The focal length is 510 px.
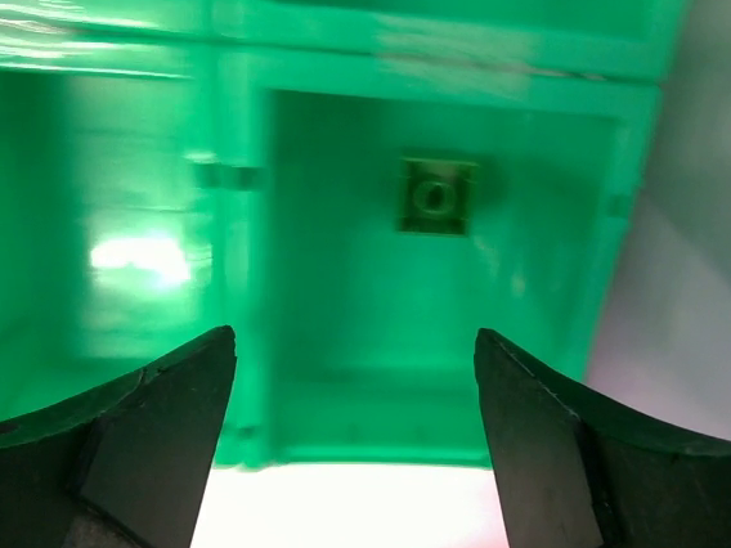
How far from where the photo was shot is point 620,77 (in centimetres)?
13.6

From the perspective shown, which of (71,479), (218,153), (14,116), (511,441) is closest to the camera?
(71,479)

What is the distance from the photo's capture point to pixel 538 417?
0.299ft

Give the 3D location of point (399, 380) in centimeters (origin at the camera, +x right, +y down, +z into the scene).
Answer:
(1.7, 5.4, 25.9)

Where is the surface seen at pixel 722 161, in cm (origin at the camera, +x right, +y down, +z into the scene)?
(13.1, -4.1, 18.2)

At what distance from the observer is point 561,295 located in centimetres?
17.4

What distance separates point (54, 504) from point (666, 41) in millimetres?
166

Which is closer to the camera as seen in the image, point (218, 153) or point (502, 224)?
point (218, 153)

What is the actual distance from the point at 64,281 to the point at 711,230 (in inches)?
10.81

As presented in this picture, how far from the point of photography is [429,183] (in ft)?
0.663

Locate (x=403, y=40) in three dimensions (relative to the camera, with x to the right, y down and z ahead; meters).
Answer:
(0.010, -0.061, 0.131)

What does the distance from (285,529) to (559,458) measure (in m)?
0.266

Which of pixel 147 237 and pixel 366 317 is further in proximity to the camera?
pixel 366 317

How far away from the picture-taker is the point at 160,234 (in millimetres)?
226

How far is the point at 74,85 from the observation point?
0.662 feet

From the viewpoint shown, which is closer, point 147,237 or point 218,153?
point 218,153

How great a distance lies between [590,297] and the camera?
162 millimetres

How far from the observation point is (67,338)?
0.244m

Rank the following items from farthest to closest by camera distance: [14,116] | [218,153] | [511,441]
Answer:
1. [14,116]
2. [218,153]
3. [511,441]

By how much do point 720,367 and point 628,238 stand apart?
0.076m

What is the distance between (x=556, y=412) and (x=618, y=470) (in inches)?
0.90

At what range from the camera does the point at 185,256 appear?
0.231m

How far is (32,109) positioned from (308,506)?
24.4cm
